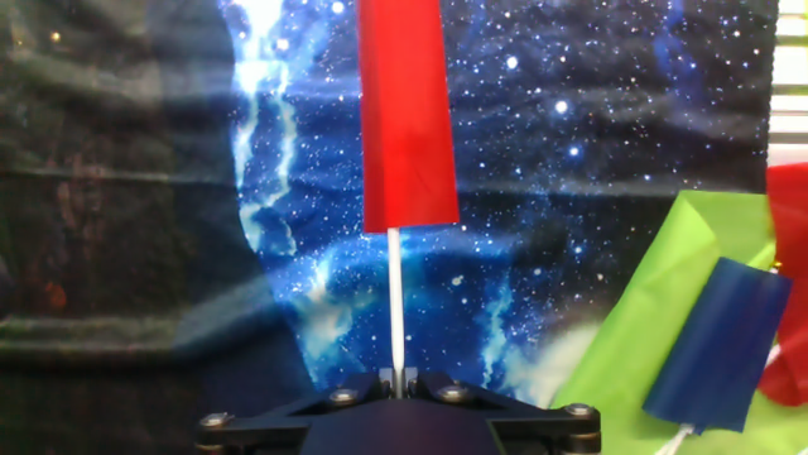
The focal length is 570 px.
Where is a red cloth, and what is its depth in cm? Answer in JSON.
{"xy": [784, 381], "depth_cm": 50.1}
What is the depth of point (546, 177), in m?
0.47
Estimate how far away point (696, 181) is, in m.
0.48
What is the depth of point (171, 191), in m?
0.46
